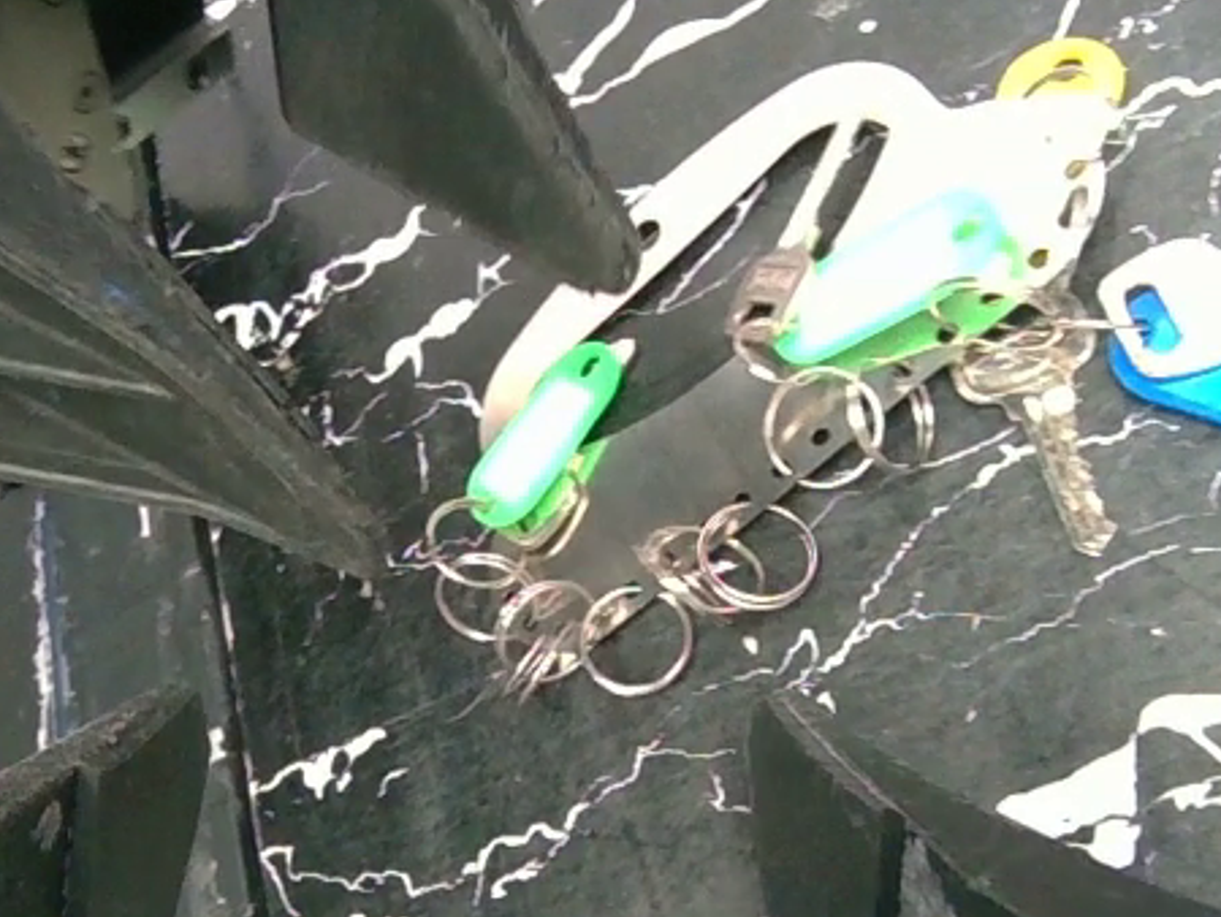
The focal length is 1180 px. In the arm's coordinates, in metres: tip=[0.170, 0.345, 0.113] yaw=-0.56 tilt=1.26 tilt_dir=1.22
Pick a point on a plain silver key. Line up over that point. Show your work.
Plain silver key: at (1211, 283)
Going straight down, the gripper lands at: (761, 799)
Gap right in the picture ≈ 0.092 m
Gap up in the picture ≈ 0.078 m
Picture right, in the arm's axes = (cos(yaw), sin(yaw)) = (cos(-0.56), sin(-0.56)) = (0.847, -0.531)
Picture up, in the arm's axes = (-sin(yaw), cos(yaw)) = (0.531, 0.847)
Move = gap right × picture right + gap up × picture up = 0.092 × (0.847, -0.531) + 0.078 × (0.531, 0.847) = (0.119, 0.017) m
New position = tip + move = (0.170, 0.345) + (0.119, 0.017) = (0.289, 0.362) m
Distance to move = √(0.119² + 0.017²) = 0.120 m
Already lined up (within 0.02 m)? 0.120 ≥ 0.02, so no
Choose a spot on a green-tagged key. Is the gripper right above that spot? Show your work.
Green-tagged key: at (525, 459)
Going straight down, the gripper lands at: (761, 799)
Gap right in the picture ≈ -0.045 m
Gap up in the picture ≈ 0.078 m
Picture right, in the arm's axes = (cos(yaw), sin(yaw)) = (cos(-0.56), sin(-0.56)) = (0.847, -0.531)
Picture up, in the arm's axes = (-sin(yaw), cos(yaw)) = (0.531, 0.847)
Move = gap right × picture right + gap up × picture up = -0.045 × (0.847, -0.531) + 0.078 × (0.531, 0.847) = (0.003, 0.090) m
New position = tip + move = (0.170, 0.345) + (0.003, 0.090) = (0.173, 0.435) m
Distance to move = √(0.003² + 0.090²) = 0.090 m
Lined up (within 0.02 m)? 0.090 ≥ 0.02, so no
